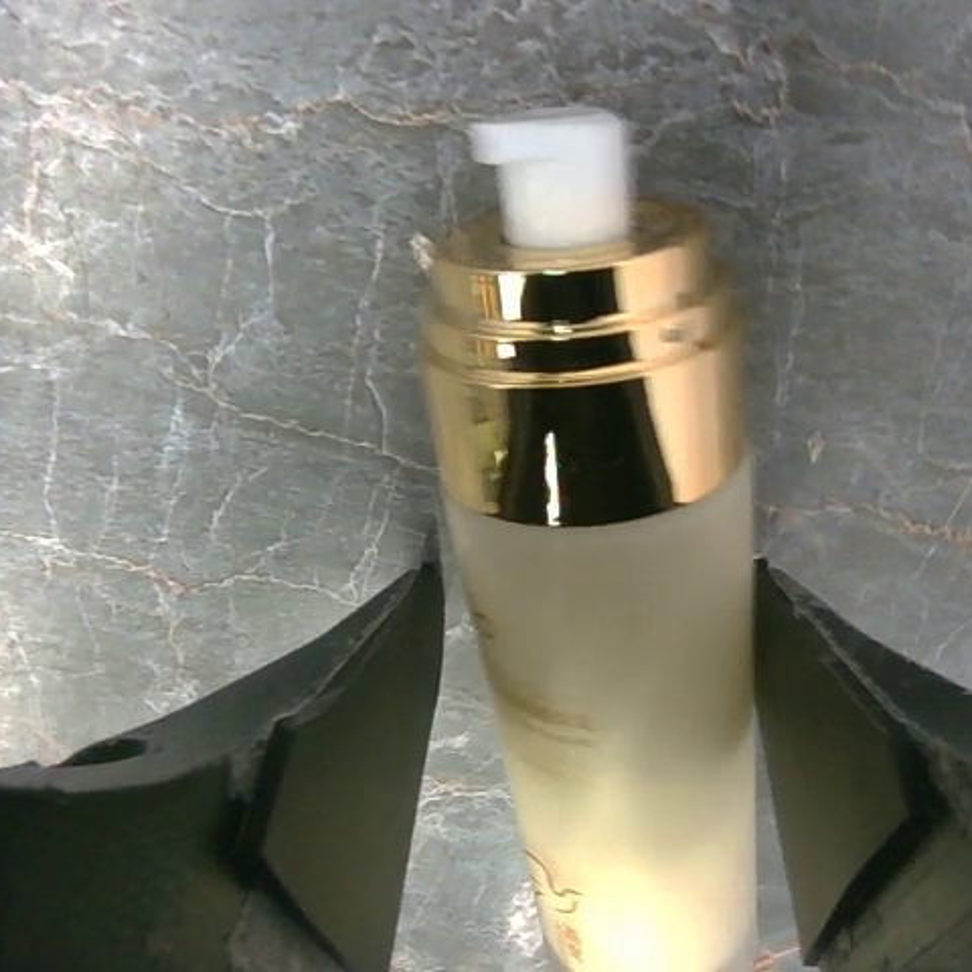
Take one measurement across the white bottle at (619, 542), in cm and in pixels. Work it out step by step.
True span ≈ 4.2 cm
Endpoints: (457, 554), (749, 533)
Apparent span = √((749 − 457)² + (554 − 533)²) = 293 px
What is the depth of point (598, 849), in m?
0.140
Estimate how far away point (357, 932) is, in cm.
9.7
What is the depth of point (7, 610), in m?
0.144
